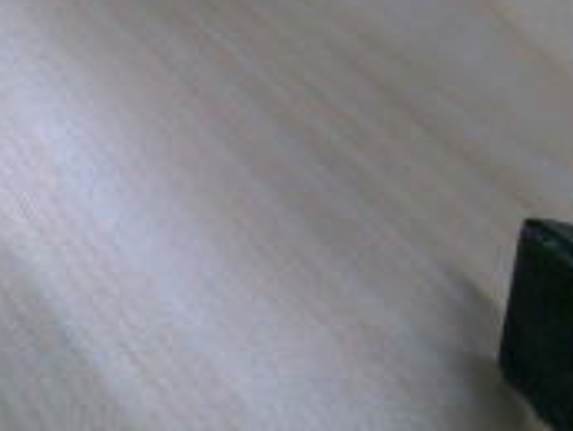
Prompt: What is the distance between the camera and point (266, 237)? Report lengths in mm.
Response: 112 millimeters.

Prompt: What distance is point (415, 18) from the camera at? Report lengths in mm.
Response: 140 millimeters.

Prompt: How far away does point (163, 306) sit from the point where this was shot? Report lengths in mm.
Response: 103 millimeters.

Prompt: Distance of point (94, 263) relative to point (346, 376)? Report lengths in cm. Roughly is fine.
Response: 4 centimeters.

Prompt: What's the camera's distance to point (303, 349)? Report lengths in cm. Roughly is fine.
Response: 10 centimeters.

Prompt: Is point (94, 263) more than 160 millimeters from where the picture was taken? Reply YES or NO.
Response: NO.

